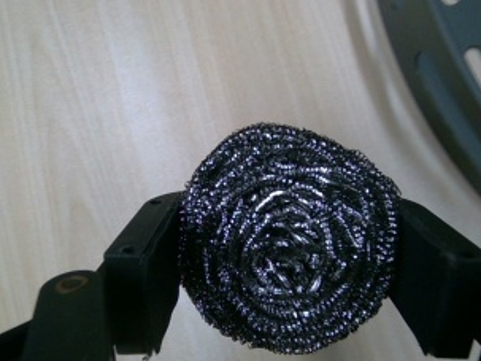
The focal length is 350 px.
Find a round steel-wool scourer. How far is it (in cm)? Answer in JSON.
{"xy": [289, 204], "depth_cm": 6.6}
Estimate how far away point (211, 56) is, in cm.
16.4
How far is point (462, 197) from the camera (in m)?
0.150
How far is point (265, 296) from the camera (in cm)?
6.9
